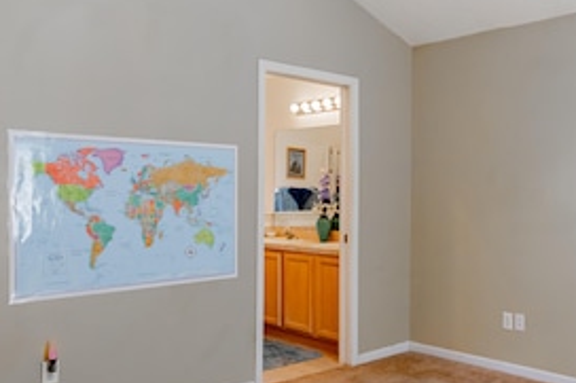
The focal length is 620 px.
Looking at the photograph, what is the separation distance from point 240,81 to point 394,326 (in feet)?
7.54

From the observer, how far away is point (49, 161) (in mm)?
3307

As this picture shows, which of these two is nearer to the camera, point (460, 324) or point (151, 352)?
point (151, 352)

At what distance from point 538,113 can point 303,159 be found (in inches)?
103

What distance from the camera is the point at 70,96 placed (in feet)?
11.1

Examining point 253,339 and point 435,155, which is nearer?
point 253,339

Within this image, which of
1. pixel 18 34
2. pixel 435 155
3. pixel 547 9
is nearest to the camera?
pixel 18 34

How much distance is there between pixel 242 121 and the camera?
3.99 m

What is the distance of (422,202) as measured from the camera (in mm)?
4911

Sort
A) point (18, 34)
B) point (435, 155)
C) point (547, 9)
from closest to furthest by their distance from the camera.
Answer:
1. point (18, 34)
2. point (547, 9)
3. point (435, 155)

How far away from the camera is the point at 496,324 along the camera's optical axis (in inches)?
172

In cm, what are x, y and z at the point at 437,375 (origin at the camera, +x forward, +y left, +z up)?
(430, -107, -131)

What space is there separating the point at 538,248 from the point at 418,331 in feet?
4.24

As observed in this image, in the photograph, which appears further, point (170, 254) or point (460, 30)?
point (460, 30)

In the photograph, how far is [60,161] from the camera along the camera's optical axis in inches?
131

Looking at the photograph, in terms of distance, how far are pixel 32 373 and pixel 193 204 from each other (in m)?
1.20

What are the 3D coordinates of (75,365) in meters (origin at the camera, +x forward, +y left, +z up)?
(3.39, 1.07, -0.90)

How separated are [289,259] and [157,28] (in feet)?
8.11

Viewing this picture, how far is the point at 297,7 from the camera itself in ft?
14.0

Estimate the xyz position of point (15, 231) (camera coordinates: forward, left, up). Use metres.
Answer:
(3.22, 1.29, -0.20)

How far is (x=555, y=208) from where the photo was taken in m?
4.01

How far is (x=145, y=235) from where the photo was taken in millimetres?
3614

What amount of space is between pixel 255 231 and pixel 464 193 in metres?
1.65
